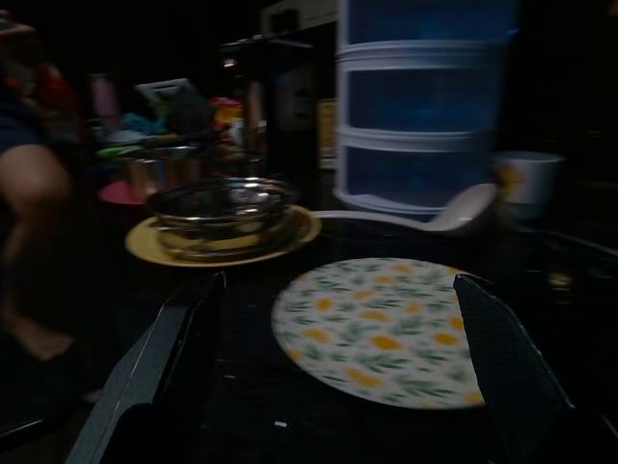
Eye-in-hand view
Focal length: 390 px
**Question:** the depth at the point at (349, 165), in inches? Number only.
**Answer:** 22.4

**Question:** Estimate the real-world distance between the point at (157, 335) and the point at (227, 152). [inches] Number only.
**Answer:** 29.5

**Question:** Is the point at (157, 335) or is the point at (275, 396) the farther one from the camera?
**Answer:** point at (275, 396)

